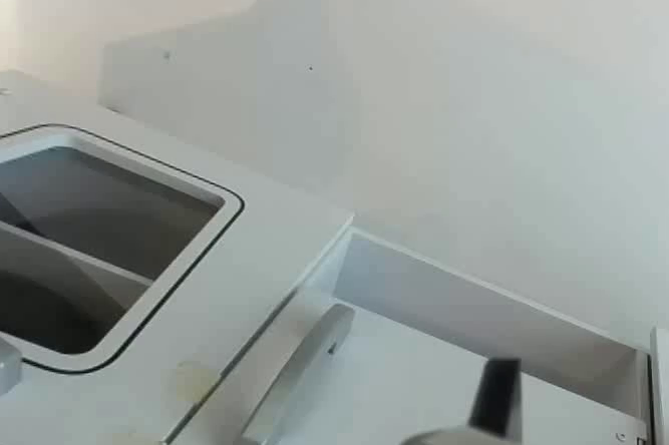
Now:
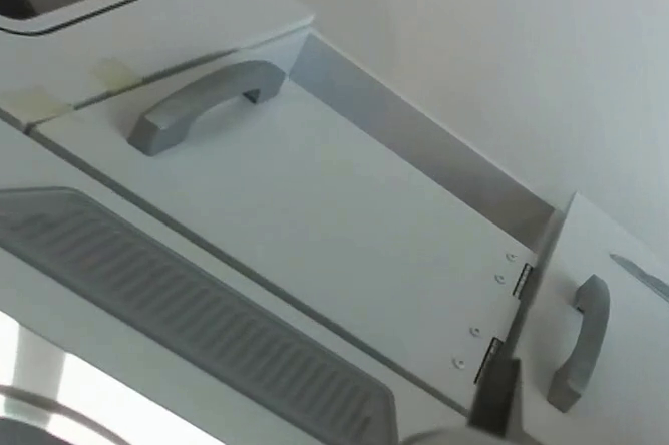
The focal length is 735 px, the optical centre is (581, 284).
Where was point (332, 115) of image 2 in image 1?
[405, 330]
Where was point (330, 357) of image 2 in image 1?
out of view
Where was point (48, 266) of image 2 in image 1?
out of view
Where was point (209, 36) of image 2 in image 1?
[267, 287]
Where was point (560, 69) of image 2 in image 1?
[609, 203]
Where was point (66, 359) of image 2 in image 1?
out of view
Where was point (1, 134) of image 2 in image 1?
out of view
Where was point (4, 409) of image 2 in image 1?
out of view
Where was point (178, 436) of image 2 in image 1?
out of view
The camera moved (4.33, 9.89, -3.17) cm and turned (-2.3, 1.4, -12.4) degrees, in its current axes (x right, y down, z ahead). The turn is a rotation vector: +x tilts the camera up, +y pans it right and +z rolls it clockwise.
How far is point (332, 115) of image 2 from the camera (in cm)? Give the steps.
Same point in image 1: (405, 330)
Lens distortion: small
Corrected for the turn = (405, 330) rotated by (2.3, -1.4, 12.4) degrees = (384, 260)
Disparity in y = 260 − 115 = 145 px
Pixels from centre = 260 − 284 = -24 px
Depth = (focal length × move down − pixels from centre × move ahead) ÷ disparity = (735 × 9.89 − (-24) × (-3.17)) ÷ 145 = (7269.15 − 76.08) ÷ 145 = 7193.07 ÷ 145 = 49.6 cm
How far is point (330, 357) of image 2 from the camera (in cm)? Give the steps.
Same point in image 1: out of view, so can't triangulate
Estimated depth ≈ 34.0 cm
